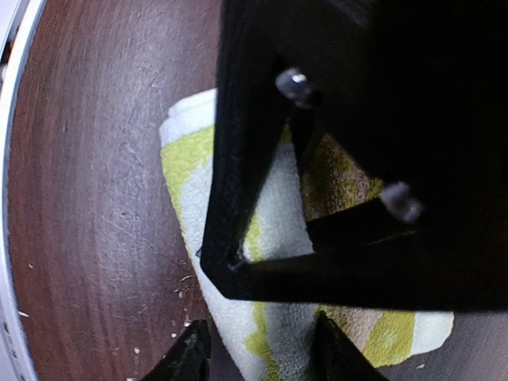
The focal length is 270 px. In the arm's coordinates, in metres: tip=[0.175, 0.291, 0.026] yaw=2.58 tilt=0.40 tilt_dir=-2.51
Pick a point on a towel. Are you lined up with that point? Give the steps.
Towel: pixel (186, 151)
Going straight down, the gripper lands at: (262, 333)
Gap right in the picture ~ -0.022 m
Gap up in the picture ~ 0.065 m
Picture right, in the arm's axes = (cos(yaw), sin(yaw)) = (cos(2.58), sin(2.58)) = (-0.846, 0.533)
Picture up, in the arm's axes = (-sin(yaw), cos(yaw)) = (-0.533, -0.846)
Move = gap right * picture right + gap up * picture up = -0.022 * (-0.846, 0.533) + 0.065 * (-0.533, -0.846) = (-0.016, -0.067) m
Target = tip + move = (0.175, 0.291) + (-0.016, -0.067) = (0.159, 0.224) m
Length of the move = sqrt((-0.016)**2 + (-0.067)**2) = 0.069 m
Lined up (within 0.02 m)? 0.069 >= 0.02, so no
